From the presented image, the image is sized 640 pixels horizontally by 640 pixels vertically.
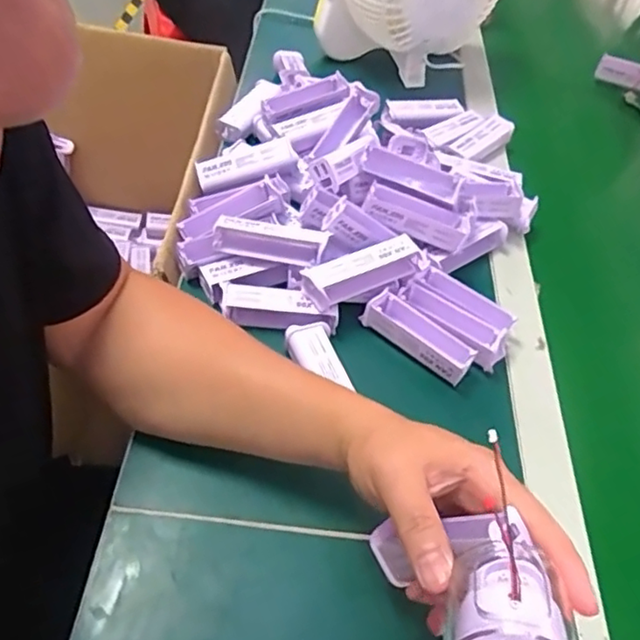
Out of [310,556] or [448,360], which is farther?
[448,360]

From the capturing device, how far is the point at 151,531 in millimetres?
423

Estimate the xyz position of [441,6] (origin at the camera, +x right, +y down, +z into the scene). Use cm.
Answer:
(14.7, -37.8, 74.9)

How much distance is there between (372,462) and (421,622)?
0.13 metres

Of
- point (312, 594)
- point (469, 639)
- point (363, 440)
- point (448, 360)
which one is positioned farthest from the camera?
point (448, 360)

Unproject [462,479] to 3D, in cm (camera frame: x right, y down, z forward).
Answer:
(8.0, 9.0, 35.2)

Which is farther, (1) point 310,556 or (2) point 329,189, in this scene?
(2) point 329,189

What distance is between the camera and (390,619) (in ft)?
1.32

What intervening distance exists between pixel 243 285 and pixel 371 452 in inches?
9.24

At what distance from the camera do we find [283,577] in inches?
16.41

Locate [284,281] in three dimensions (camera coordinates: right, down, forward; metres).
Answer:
(-0.032, -0.035, 0.562)

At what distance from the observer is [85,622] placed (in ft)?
1.25

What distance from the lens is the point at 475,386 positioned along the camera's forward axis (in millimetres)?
531

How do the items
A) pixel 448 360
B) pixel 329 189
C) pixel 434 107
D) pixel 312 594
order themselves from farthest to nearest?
pixel 434 107
pixel 329 189
pixel 448 360
pixel 312 594

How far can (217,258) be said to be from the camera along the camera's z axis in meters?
0.56

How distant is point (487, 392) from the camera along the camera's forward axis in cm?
52.9

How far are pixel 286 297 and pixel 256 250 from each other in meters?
0.05

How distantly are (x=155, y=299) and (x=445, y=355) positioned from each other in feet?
0.78

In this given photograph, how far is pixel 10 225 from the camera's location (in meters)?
0.33

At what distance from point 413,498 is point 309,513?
13.7 centimetres

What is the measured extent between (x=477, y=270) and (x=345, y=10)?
40.9 cm

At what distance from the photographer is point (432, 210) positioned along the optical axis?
57.9 centimetres

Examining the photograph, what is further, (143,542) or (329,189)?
(329,189)
